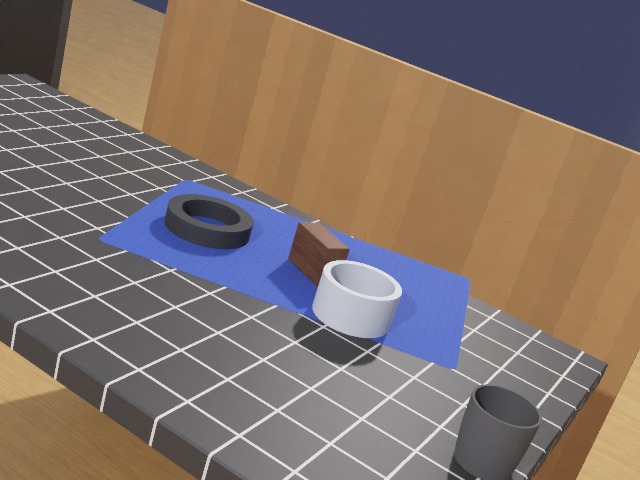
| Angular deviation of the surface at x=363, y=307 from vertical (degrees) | 0 |
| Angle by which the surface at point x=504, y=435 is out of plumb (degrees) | 1 |
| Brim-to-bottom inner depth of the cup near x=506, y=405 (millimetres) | 60 |
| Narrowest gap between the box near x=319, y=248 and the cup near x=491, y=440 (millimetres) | 287 |
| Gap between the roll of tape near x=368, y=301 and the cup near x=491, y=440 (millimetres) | 175 |
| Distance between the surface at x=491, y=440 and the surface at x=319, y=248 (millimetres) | 355 |
